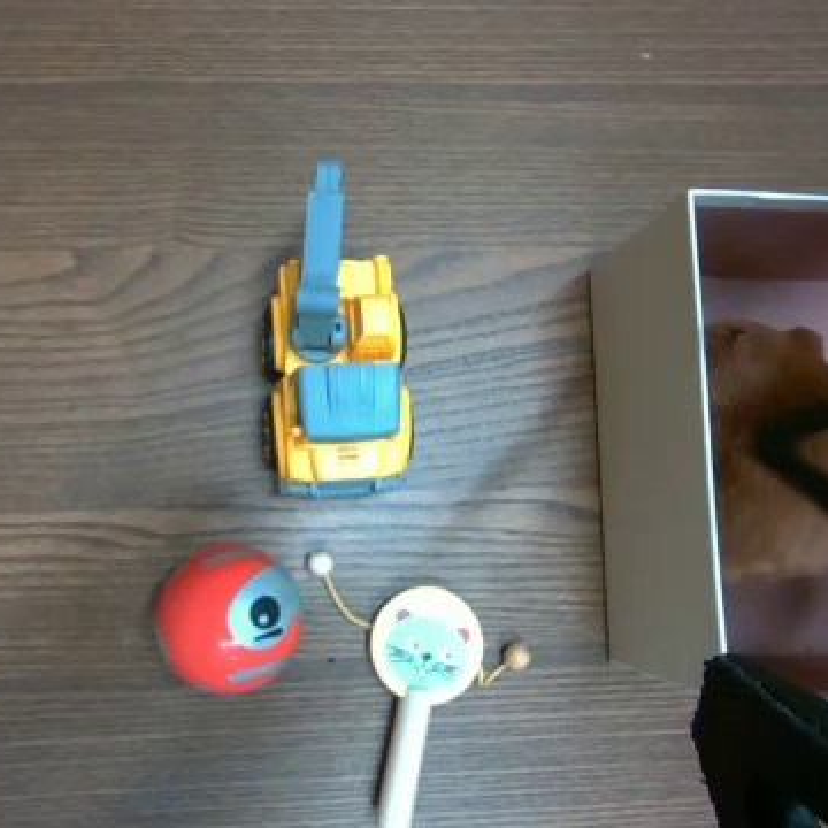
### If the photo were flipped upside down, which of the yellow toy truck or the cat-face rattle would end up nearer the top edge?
the cat-face rattle

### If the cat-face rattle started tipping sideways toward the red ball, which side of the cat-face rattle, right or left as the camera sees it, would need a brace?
left

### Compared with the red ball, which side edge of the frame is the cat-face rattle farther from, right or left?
left

